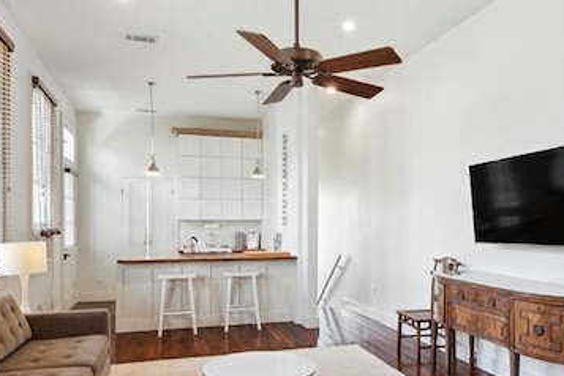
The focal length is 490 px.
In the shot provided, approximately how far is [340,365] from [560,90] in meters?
2.87

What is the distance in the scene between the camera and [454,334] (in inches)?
157

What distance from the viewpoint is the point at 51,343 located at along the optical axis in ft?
11.5

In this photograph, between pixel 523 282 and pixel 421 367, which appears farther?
pixel 421 367

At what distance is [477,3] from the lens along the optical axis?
430cm

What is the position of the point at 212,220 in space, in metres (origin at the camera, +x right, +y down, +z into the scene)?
(-1.24, 0.62, 8.88)

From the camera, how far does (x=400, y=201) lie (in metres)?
5.65

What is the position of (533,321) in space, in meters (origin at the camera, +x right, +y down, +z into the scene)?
(1.61, 0.86, 2.96)

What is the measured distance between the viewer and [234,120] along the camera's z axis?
30.5 ft

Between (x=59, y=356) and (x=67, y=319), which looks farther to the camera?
(x=67, y=319)

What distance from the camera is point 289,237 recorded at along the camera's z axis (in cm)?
711

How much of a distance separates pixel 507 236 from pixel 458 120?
1.35 meters

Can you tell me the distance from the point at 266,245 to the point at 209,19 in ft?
16.4

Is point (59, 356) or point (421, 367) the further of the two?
point (421, 367)

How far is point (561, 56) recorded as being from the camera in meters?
3.53

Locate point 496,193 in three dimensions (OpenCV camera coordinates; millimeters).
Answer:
(1760, 53, 3887)

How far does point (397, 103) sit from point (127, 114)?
5084mm

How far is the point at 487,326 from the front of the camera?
3386 mm

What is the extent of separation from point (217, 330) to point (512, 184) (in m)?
3.87

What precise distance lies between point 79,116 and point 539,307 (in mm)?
7976

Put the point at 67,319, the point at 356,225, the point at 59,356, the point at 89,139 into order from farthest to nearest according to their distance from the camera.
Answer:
the point at 89,139 > the point at 356,225 > the point at 67,319 > the point at 59,356

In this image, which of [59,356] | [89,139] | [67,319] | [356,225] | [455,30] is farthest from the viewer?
[89,139]

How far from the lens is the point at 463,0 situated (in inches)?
167
